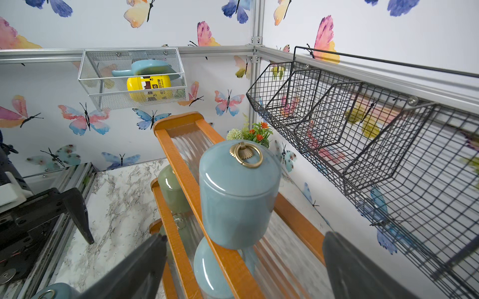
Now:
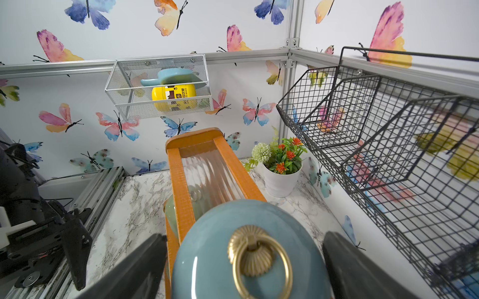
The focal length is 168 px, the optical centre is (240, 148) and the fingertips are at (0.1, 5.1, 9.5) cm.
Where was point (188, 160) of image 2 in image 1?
[175, 139]
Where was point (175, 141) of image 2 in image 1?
[162, 123]
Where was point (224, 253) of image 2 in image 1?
[228, 153]
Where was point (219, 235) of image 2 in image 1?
[222, 150]
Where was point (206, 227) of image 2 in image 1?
[213, 148]
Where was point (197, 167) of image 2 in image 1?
[183, 145]
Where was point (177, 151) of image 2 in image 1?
[164, 132]
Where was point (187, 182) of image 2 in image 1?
[179, 153]
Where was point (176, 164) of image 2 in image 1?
[166, 140]
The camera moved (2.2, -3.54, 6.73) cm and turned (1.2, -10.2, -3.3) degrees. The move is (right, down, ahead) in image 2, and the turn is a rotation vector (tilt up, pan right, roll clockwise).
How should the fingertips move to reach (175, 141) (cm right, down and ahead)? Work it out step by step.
Same point in image 1: (162, 123)
Lens distortion: small
Corrected for the turn = (162, 123) rotated by (-1.2, 10.2, 3.3) degrees = (197, 125)
Disparity in x = 197 - 175 = 22 px
Pixels from centre = 197 - 240 = -43 px
Depth = (focal length * move right - pixels from centre * move ahead) / disparity = (168 * 2.2 - (-43) * 6.73) / 22 = (369.6 - (-289.39)) / 22 = 658.99 / 22 = 30.0 cm
Right of the camera = (x - centre x) * depth / focal length = (175 - 240) * 30.0 / 168 = -11.6 cm
Down from the camera = (y - centre y) * depth / focal length = (141 - 148) * 30.0 / 168 = -1.2 cm
Offset = (right, down, depth) - fingertips = (-11.6, -1.2, 30.0) - (0.1, 5.1, 9.5) = (-11.7, -6.3, 20.5) cm
Between the fingers? no
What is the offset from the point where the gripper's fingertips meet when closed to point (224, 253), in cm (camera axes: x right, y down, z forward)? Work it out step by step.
Same point in image 1: (228, 153)
Lens distortion: small
Corrected for the turn = (228, 153) rotated by (-1.2, 10.2, 3.3) degrees = (258, 157)
Disparity in y = 157 - 253 = -96 px
Pixels from centre = 157 - 148 = 9 px
Depth = (focal length * move down - pixels from centre * move ahead) / disparity = (168 * (-3.54) - 9 * 6.73) / (-96) = (-594.72 - 60.57) / (-96) = -655.29 / (-96) = 6.8 cm
Right of the camera ~ -0.7 cm
Down from the camera ~ 4.0 cm
Offset = (right, down, depth) - fingertips = (-0.7, 4.0, 6.8) - (0.1, 5.1, 9.5) = (-0.8, -1.1, -2.7) cm
Between the fingers? no
